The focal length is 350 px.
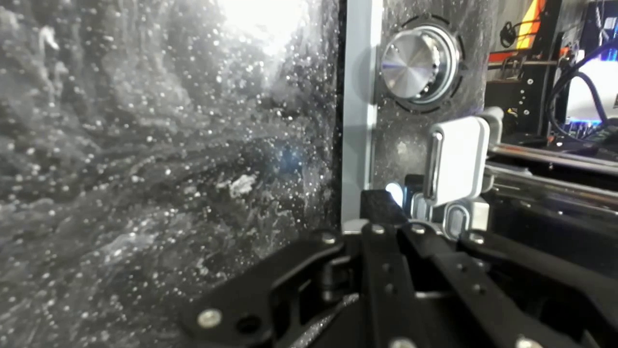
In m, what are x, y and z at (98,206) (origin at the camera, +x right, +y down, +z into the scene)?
(-0.082, 0.012, 0.136)

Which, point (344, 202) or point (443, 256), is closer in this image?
point (443, 256)

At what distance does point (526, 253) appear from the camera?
0.364 feet

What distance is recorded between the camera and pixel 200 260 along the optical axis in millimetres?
169

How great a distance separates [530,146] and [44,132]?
168mm

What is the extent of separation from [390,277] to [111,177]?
110 millimetres

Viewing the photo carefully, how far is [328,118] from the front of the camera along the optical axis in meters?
0.19

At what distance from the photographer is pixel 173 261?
0.528 feet

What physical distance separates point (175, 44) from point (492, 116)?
124mm

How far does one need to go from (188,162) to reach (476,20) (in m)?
0.19

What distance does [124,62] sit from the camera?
0.13 m

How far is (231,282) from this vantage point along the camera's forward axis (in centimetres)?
9.8

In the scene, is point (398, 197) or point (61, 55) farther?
point (398, 197)

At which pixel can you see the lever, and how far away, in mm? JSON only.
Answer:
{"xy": [461, 159], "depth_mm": 127}

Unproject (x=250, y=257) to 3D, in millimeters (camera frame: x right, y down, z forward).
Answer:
(-32, 43, 186)

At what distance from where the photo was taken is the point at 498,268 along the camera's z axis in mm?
111

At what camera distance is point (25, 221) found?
0.406 feet

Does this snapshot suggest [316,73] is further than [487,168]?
Yes

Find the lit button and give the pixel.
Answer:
[395, 194]
